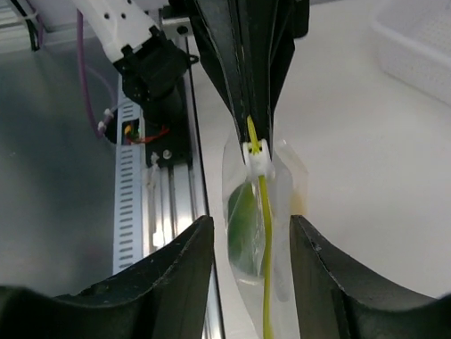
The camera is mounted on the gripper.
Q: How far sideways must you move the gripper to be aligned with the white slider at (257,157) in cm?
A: 0.3 centimetres to the right
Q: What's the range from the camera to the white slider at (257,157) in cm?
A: 14.2 centimetres
